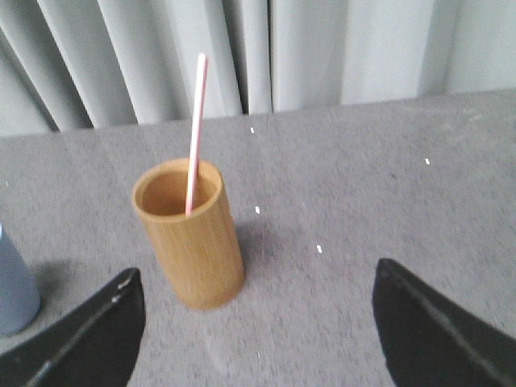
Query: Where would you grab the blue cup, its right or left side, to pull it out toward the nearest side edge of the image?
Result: Left.
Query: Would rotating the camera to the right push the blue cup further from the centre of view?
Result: Yes.
